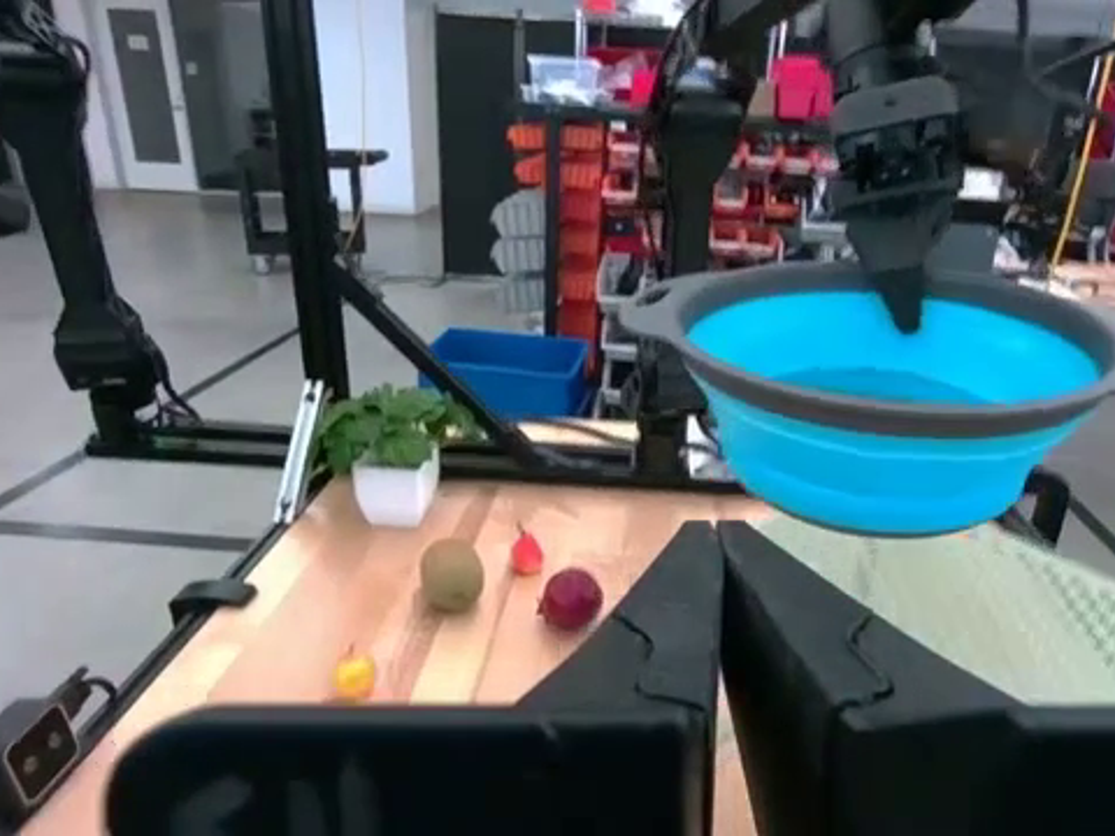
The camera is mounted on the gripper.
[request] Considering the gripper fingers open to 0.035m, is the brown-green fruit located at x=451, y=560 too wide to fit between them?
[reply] Yep
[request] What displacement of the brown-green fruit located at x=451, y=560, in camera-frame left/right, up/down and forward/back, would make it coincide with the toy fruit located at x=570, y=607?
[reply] 0.099m to the right / 0.032m down / 0.023m back
